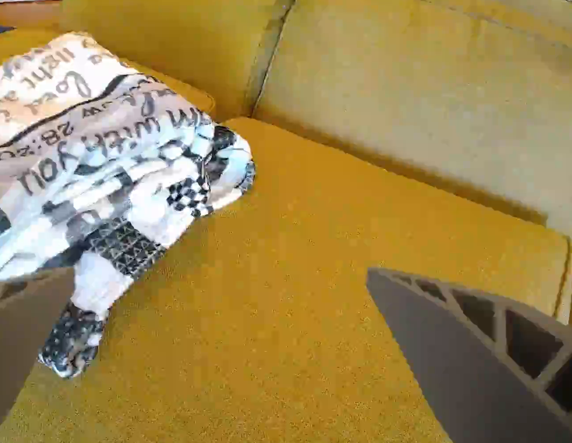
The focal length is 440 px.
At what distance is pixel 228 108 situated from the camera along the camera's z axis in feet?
2.839

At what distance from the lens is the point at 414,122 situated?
707 mm

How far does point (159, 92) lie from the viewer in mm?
432

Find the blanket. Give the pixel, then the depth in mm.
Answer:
(42,170), 350 mm

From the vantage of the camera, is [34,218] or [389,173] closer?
[34,218]

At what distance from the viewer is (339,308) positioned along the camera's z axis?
1.448 ft

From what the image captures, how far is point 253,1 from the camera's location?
0.795 metres

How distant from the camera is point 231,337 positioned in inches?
15.78

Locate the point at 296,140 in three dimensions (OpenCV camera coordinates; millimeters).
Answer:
(21, -129, 707)

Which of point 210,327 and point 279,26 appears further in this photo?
point 279,26

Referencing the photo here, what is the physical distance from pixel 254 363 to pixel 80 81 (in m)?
0.378

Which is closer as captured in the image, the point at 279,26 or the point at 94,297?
the point at 94,297

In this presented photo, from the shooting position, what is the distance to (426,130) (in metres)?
0.703

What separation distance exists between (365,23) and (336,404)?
0.607 m

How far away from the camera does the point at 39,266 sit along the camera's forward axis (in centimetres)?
34.9

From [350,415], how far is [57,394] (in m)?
0.241

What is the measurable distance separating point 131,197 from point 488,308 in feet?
1.218

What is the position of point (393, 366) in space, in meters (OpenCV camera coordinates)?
(0.097, 0.130, 0.405)
